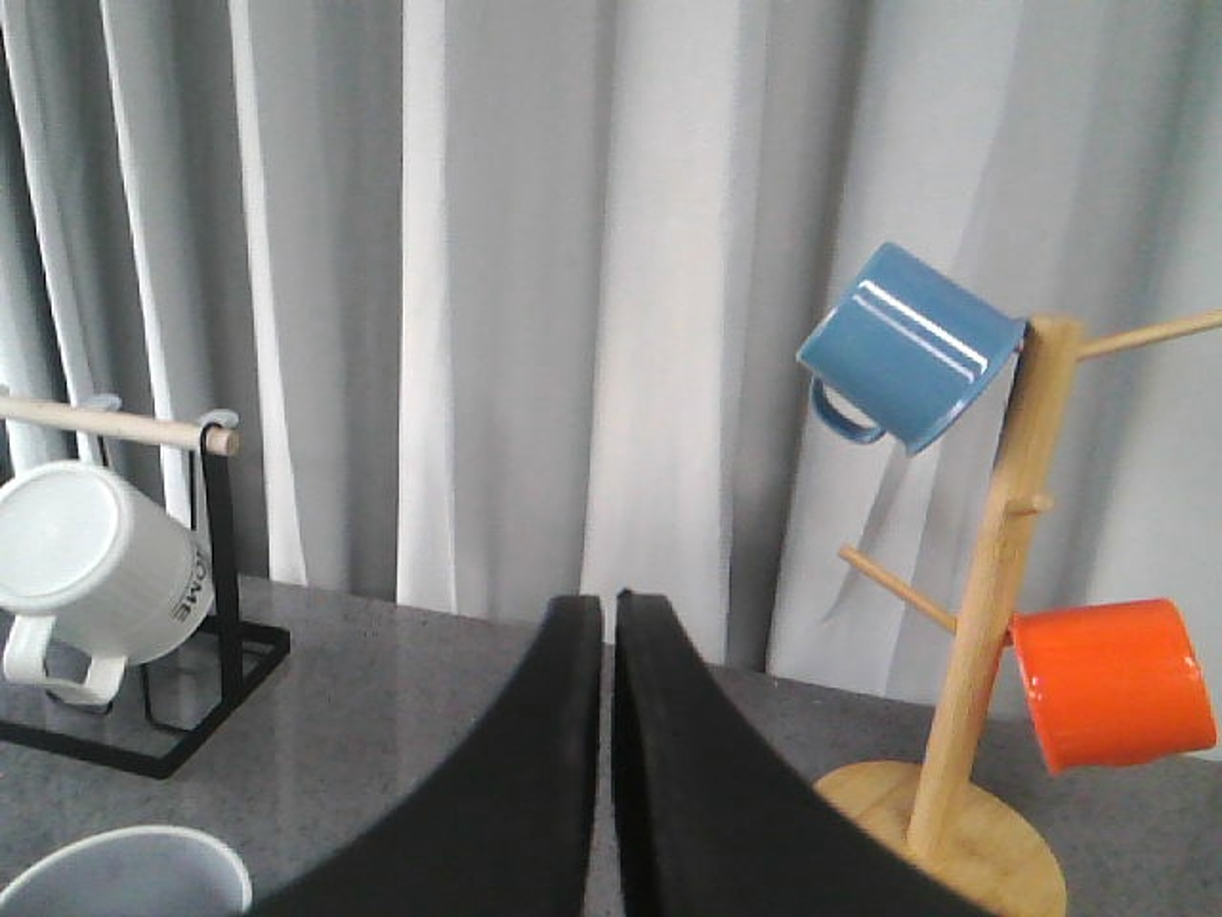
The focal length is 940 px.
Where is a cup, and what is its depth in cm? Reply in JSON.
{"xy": [909, 348], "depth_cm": 37.7}
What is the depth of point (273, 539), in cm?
70.2
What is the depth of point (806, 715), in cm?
59.4
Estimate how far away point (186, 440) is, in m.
0.50
